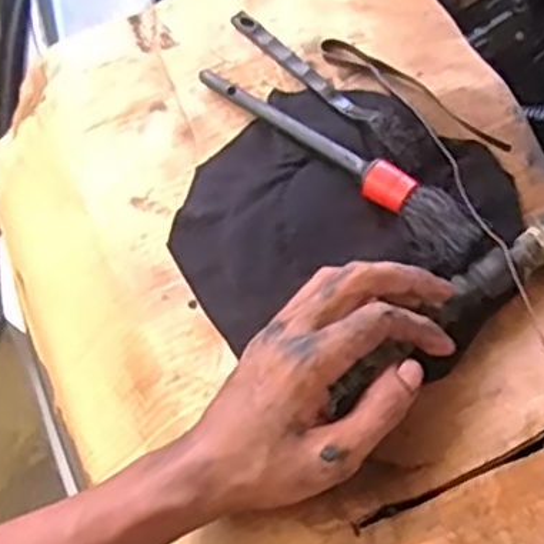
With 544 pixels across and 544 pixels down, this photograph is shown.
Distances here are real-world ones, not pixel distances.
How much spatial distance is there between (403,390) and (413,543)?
0.082 metres

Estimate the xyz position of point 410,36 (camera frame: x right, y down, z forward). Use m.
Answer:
(0.097, -0.164, 0.600)

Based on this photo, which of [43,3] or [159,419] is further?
[43,3]

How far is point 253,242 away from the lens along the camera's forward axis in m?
0.528

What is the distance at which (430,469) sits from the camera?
1.515 feet

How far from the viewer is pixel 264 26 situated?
0.603 m

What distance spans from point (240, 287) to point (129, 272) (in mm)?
80

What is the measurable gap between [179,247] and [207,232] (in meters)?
0.021

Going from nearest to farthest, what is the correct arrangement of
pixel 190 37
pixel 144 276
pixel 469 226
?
pixel 469 226 < pixel 144 276 < pixel 190 37

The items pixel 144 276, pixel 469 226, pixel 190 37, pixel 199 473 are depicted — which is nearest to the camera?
pixel 199 473

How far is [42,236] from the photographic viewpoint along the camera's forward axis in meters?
0.651

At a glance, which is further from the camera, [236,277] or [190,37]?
[190,37]

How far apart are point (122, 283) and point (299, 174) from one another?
0.430ft

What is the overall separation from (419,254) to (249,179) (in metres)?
0.121

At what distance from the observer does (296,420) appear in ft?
1.394

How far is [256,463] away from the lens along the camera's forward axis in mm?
433

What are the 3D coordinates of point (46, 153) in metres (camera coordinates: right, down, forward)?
(-0.157, -0.083, 0.633)

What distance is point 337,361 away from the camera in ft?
1.413

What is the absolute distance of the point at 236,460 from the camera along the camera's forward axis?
43.5 cm

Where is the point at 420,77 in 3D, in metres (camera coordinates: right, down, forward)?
(0.098, -0.127, 0.564)

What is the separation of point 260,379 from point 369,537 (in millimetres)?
105

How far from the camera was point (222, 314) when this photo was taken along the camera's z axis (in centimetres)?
52.1

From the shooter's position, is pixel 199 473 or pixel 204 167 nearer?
pixel 199 473
